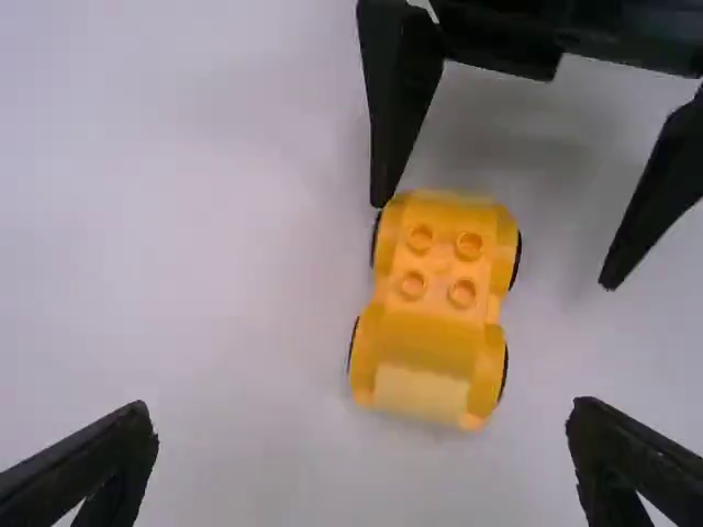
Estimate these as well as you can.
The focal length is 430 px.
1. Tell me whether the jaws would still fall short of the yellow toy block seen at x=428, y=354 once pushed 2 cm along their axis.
Yes.
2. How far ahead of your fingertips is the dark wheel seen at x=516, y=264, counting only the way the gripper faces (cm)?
~8.4 cm.
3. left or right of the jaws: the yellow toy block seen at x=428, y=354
Right.
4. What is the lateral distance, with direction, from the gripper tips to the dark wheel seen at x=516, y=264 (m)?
Right: 0.062 m.
